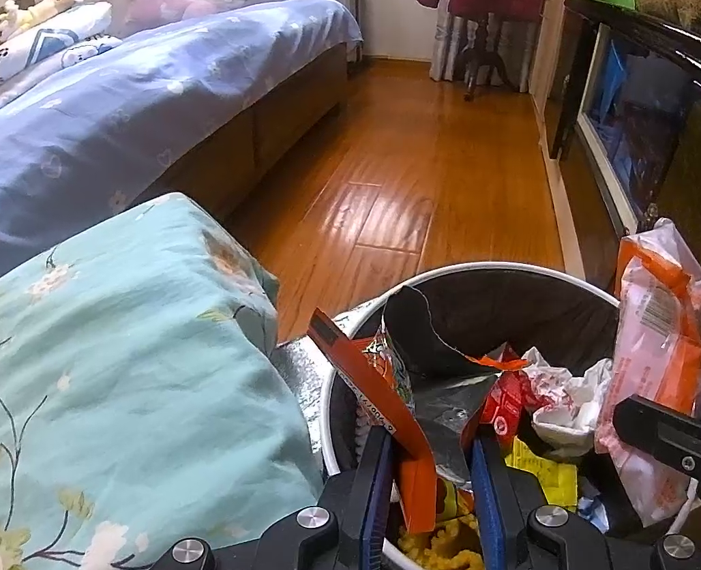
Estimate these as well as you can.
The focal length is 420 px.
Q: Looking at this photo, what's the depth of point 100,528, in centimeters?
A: 13.2 centimeters
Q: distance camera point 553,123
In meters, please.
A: 1.150 meters
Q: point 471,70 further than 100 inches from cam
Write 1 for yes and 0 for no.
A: 0
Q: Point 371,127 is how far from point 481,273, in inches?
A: 57.2 inches
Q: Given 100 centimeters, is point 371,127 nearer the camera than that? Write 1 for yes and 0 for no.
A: 0
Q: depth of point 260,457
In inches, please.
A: 6.1 inches
